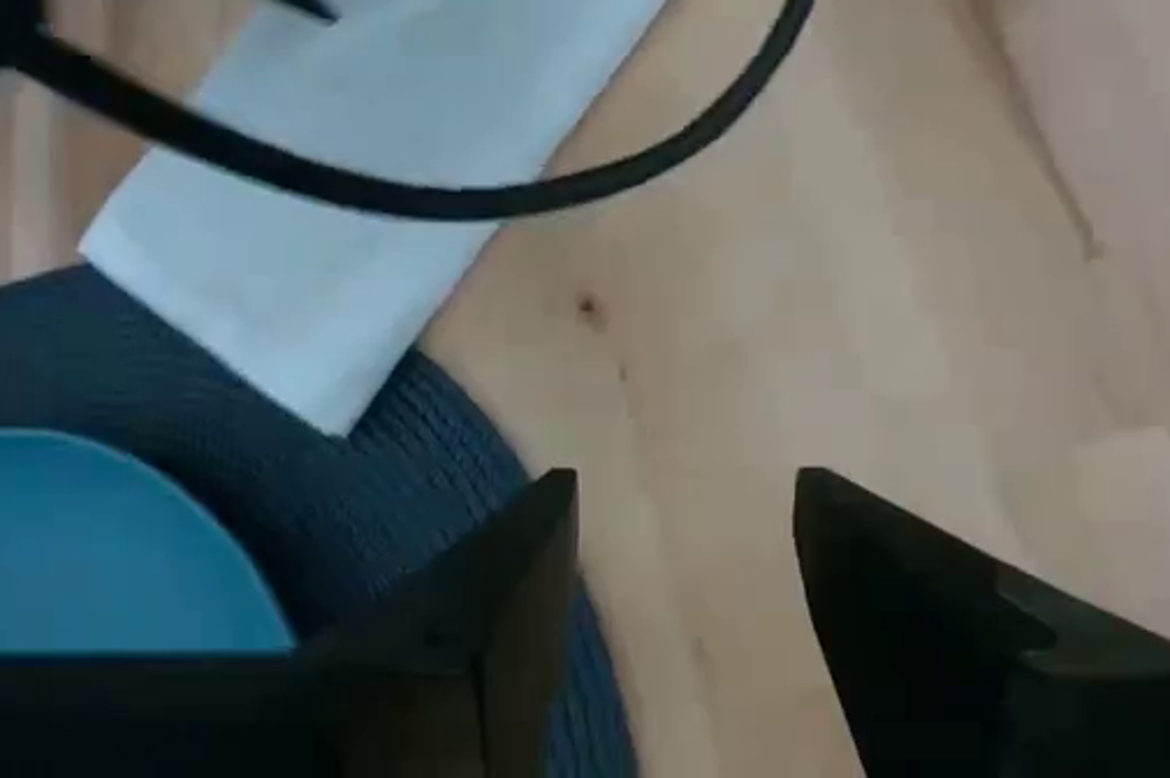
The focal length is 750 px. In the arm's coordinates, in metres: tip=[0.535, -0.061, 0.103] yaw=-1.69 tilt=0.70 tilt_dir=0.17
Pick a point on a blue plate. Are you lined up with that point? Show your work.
Blue plate: pixel (45, 549)
Spot straight below the gripper: (740, 545)
Error right in the picture ≈ -0.221 m
Error up in the picture ≈ 0.001 m
Picture right, in the arm's axes = (cos(yaw), sin(yaw)) = (cos(-1.69), sin(-1.69)) = (-0.119, -0.993)
Picture up, in the arm's axes = (-sin(yaw), cos(yaw)) = (0.993, -0.119)
Move = error right · picture right + error up · picture up = -0.221 · (-0.119, -0.993) + 0.001 · (0.993, -0.119) = (0.027, 0.219) m
Goal = tip + move = (0.535, -0.061) + (0.027, 0.219) = (0.562, 0.158) m
Length of the move = √(0.027² + 0.219²) = 0.221 m
Lined up (within 0.02 m)? 0.221 ≥ 0.02, so no
